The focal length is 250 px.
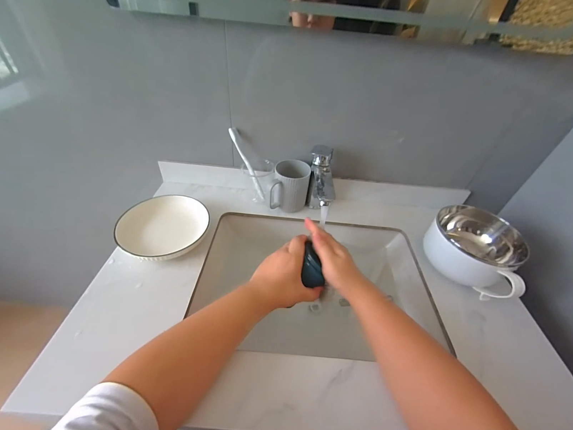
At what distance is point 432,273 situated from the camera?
1.661 feet

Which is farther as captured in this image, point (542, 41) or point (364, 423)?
point (542, 41)

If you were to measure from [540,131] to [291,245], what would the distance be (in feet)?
2.03

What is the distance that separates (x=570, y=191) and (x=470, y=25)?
180.1cm

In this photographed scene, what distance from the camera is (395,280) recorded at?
1.887ft

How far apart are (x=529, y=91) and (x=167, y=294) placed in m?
0.79

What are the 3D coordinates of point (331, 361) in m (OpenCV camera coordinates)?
(0.068, 0.222, 0.379)

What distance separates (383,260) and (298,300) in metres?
0.29

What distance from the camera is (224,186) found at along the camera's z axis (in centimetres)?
66.4

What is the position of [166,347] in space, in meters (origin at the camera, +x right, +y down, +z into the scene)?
(-0.147, 0.161, 0.306)

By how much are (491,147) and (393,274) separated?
366mm

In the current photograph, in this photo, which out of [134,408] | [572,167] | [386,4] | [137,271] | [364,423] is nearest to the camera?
[134,408]

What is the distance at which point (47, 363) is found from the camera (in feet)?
1.13

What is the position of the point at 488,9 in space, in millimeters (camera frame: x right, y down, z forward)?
(1338, -1364, 1658)

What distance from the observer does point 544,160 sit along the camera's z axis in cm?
57.9

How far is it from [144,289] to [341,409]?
0.36 m

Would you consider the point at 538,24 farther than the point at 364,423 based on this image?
Yes

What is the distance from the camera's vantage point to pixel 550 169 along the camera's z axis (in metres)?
0.55

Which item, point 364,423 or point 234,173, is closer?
point 364,423

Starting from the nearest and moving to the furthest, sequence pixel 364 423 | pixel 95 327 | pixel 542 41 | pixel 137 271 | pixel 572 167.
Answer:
pixel 364 423 → pixel 95 327 → pixel 137 271 → pixel 572 167 → pixel 542 41

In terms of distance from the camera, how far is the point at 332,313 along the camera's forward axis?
493 mm

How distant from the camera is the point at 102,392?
0.826 ft

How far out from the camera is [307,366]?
376 millimetres
